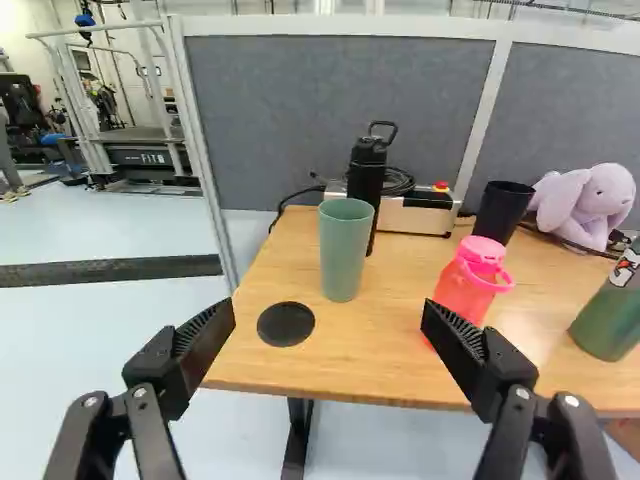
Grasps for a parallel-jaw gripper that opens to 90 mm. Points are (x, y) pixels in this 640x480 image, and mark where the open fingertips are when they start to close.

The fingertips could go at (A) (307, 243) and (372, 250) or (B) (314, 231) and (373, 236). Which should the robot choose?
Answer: B

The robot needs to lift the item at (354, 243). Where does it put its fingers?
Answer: [[314, 231], [372, 237]]

